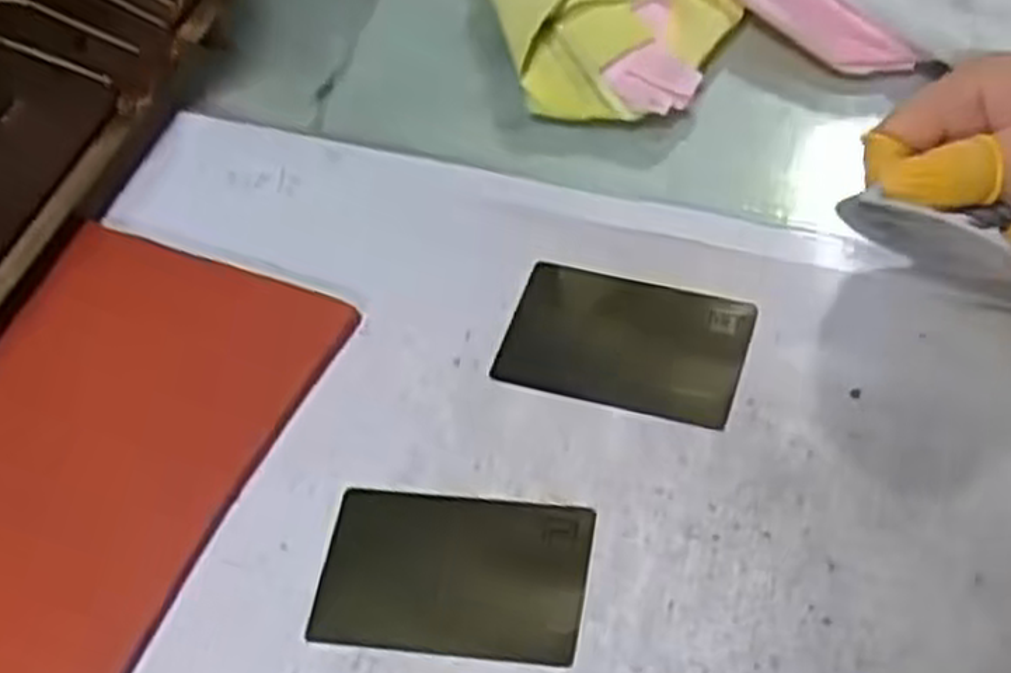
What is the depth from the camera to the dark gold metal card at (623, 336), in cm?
37.4
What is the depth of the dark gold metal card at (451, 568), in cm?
33.4
